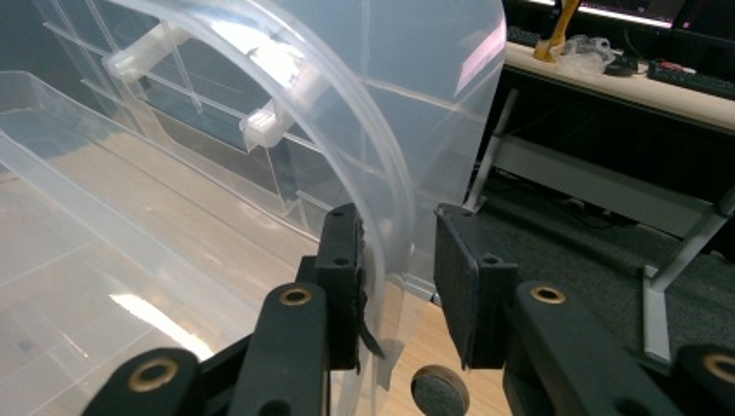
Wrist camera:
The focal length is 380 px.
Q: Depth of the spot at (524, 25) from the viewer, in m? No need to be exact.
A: about 1.23 m
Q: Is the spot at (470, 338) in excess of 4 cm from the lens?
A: yes
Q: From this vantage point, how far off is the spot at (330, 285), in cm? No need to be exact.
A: about 8 cm
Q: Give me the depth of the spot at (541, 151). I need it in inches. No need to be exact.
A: about 56 in
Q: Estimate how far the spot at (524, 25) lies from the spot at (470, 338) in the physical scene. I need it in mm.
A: about 1395 mm
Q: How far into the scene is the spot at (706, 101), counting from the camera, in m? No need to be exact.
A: about 0.89 m
